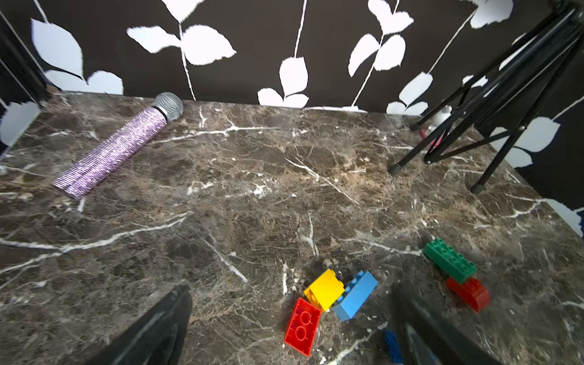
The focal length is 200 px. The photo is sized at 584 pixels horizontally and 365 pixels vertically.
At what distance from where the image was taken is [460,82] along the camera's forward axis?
1.941 feet

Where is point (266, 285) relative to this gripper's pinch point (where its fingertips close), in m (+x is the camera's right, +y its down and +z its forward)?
(-0.029, 0.091, 0.190)

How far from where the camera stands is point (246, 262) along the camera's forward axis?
0.30 m

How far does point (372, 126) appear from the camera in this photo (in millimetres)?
557

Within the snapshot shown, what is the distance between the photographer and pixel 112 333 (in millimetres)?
228

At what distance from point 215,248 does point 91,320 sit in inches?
5.72

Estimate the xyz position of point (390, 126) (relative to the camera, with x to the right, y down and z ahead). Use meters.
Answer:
(0.288, -0.131, 0.571)

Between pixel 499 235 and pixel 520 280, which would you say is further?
pixel 499 235

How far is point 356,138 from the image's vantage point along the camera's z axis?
51.4 centimetres

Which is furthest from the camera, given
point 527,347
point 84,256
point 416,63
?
point 416,63

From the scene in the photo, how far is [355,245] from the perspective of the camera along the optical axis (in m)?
0.35

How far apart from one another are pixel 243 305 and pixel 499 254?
481 millimetres

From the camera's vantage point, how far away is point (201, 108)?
0.47 metres

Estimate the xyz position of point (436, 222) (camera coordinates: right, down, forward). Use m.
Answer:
(0.297, 0.084, 0.407)

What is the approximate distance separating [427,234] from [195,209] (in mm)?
421

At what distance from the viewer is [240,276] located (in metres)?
0.28

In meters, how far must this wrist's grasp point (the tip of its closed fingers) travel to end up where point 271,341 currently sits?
0.21

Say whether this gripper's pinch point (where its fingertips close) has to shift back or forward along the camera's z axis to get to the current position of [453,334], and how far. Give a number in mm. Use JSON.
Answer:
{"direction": "back", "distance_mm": 32}

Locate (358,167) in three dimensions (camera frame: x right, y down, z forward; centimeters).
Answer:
(15.9, -2.1, 45.5)

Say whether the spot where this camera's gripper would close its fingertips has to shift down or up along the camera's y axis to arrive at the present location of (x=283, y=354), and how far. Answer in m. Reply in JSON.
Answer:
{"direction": "down", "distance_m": 0.149}

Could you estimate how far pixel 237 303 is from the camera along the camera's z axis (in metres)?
0.27

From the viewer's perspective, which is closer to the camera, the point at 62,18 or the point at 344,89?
the point at 62,18

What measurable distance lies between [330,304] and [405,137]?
1.554 ft

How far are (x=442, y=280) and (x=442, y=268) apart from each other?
20 mm

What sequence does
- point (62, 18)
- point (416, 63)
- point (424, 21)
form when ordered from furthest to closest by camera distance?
point (416, 63), point (424, 21), point (62, 18)

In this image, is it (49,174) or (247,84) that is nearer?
(49,174)

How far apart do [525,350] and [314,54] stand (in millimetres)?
608
